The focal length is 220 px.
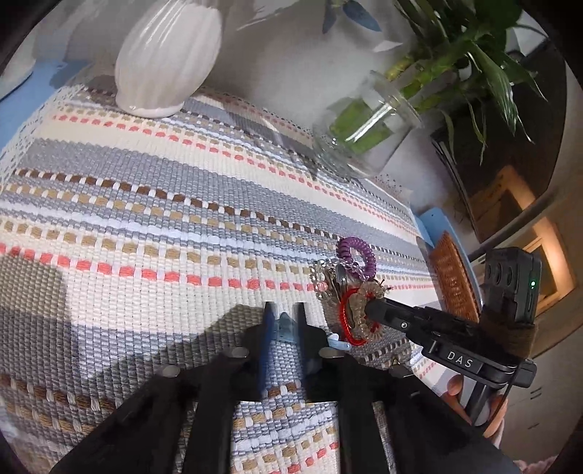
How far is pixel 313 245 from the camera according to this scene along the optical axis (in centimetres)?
20.0

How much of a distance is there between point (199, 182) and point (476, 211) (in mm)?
758

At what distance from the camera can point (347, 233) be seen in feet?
0.825

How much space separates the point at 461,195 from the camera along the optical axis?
0.498 metres

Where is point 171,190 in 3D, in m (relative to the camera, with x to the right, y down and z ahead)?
(-0.079, -0.040, 0.136)

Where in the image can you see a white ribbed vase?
(164,62)

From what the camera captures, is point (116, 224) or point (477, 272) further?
point (477, 272)

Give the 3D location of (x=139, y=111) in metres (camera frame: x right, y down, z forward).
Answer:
(-0.131, -0.122, 0.140)

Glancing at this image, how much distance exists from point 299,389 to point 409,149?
0.507 meters

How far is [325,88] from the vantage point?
0.281m

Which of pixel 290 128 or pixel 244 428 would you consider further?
pixel 290 128

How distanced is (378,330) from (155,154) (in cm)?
23.2

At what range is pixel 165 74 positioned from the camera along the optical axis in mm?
115

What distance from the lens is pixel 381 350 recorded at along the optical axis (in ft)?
0.615

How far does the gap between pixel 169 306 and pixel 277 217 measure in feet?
0.380

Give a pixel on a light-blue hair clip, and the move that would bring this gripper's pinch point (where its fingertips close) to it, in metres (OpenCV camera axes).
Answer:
(286, 325), offset (0.000, 0.015, 0.010)

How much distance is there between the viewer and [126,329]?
0.083m

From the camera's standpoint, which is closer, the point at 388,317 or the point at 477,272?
the point at 388,317

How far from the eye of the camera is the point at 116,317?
0.269 ft

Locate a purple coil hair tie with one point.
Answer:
(369, 263)
